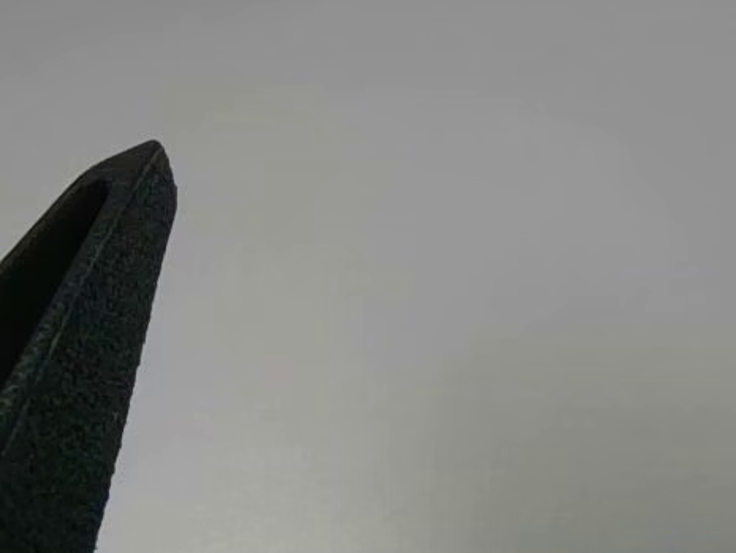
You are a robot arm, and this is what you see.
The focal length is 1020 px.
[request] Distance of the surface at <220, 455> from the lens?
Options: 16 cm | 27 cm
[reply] 27 cm
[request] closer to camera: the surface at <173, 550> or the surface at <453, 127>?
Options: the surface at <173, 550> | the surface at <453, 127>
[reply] the surface at <173, 550>
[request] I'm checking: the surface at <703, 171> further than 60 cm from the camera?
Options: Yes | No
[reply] No
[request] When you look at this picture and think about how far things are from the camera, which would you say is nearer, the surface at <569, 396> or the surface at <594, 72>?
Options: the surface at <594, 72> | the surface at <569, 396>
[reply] the surface at <569, 396>
